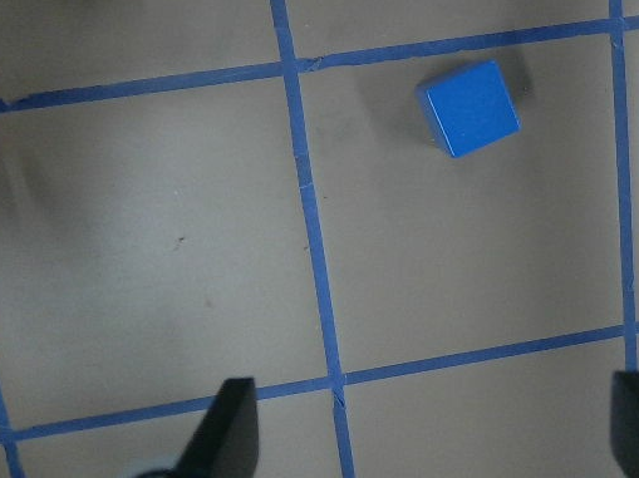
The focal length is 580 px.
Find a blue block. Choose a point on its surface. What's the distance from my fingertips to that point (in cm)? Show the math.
Where the fingertips would meet: at (429, 387), depth: about 16.0 cm
Blue block: at (466, 102), depth: about 37.1 cm
Forward = object depth - fingertip depth = 37.1 - 16.0 = 21.1 cm
Right of the fingertips: about 3.9 cm
Down from the fingertips: about -10.5 cm
Straight-line distance = sqrt(forward^2 + right^2 + down^2) = sqrt(21.1^2 + 3.9^2 + (-10.5)^2) = 23.9 cm
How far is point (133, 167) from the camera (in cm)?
40.6
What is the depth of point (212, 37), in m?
0.396
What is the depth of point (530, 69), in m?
0.424
